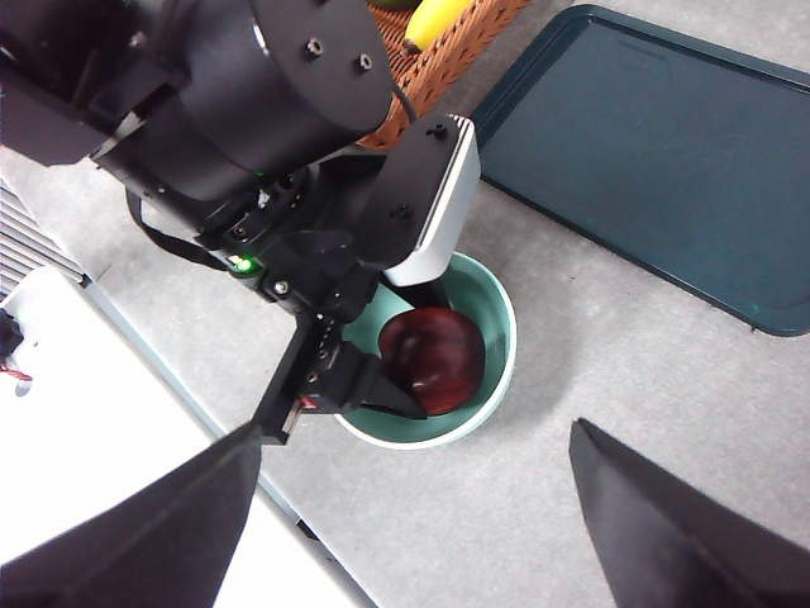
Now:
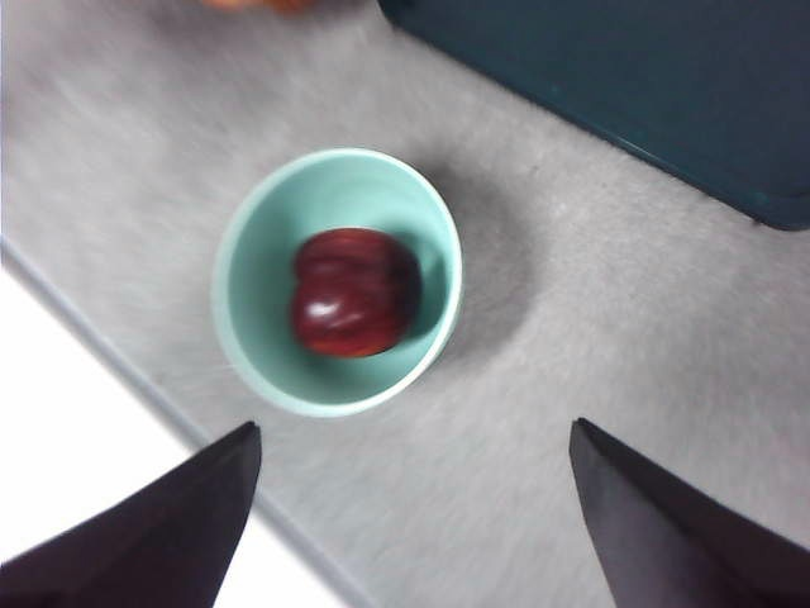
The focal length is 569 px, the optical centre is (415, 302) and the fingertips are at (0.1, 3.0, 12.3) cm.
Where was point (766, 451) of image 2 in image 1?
[768, 513]
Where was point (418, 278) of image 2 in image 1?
[480, 353]
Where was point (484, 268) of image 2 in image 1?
[529, 353]
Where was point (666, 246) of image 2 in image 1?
[680, 343]
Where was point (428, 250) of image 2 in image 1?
[491, 331]
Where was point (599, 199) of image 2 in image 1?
[625, 304]
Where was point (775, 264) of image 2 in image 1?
[770, 361]
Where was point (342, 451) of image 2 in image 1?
[399, 503]
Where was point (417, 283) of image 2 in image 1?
[479, 357]
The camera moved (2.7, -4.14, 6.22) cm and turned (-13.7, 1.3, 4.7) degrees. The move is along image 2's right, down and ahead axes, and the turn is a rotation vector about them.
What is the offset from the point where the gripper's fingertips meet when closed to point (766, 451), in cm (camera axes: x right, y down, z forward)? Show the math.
In image 1: (768, 513)
Lens distortion: small
With the camera's turn undone = (768, 513) rotated by (13.7, -1.3, -4.7) degrees = (743, 340)
Parallax in y = 340 − 451 = -111 px
Pixels from centre = 340 − 302 = 38 px
Depth = (focal length × move down − pixels from centre × move ahead) ÷ parallax = (569 × (-4.14) − 38 × 6.22) ÷ (-111) = (-2355.66 − 236.36) ÷ (-111) = -2592.02 ÷ (-111) = 23.4 cm
Right of the camera = (x − centre x) × depth ÷ focal length = (766 − 415) × 23.4 ÷ 569 = 14.4 cm
Down from the camera = (y − centre y) × depth ÷ focal length = (451 − 302) × 23.4 ÷ 569 = 6.1 cm
From the fingertips = (right, down, depth) − fingertips = (14.4, 6.1, 23.4) − (0.1, 3.0, 12.3) = (14.3, 3.1, 11.1) cm
Between the fingers? no
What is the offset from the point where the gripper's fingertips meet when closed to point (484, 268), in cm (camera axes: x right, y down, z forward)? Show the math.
In image 1: (529, 353)
Lens distortion: small
With the camera's turn undone = (529, 353) rotated by (13.7, -1.3, -4.7) degrees = (515, 207)
Parallax in y = 207 − 268 = -61 px
Pixels from centre = 207 − 302 = -95 px
Depth = (focal length × move down − pixels from centre × move ahead) ÷ parallax = (569 × (-4.14) − (-95) × 6.22) ÷ (-61) = (-2355.66 − (-590.9)) ÷ (-61) = -1764.76 ÷ (-61) = 28.9 cm
Right of the camera = (x − centre x) × depth ÷ focal length = (484 − 415) × 28.9 ÷ 569 = 3.5 cm
Down from the camera = (y − centre y) × depth ÷ focal length = (268 − 302) × 28.9 ÷ 569 = -1.7 cm
From the fingertips = (right, down, depth) − fingertips = (3.5, -1.7, 28.9) − (0.1, 3.0, 12.3) = (3.4, -4.7, 16.6) cm
Between the fingers? no
